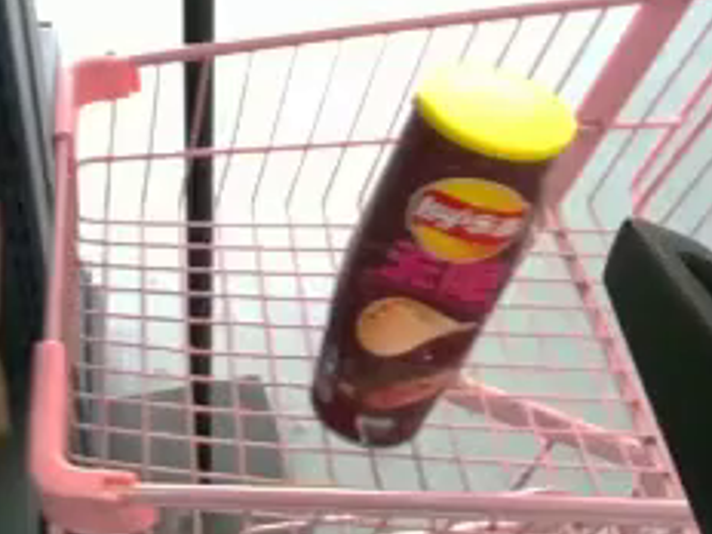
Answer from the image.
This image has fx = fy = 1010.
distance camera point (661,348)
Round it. 12 cm.
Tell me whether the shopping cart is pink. Yes, it is.
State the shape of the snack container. A cylinder
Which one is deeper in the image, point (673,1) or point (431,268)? Point (673,1).
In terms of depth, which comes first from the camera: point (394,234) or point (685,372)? Point (685,372).
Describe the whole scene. A dark Lay's chip canister with a yellow lid is tilted over a pink wire shopping cart. A dark gripper part shows at the right edge, and a black vertical pole stands behind the cart's wire mesh. The background is bright and pale.
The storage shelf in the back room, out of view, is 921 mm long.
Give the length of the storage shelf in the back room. 921 mm
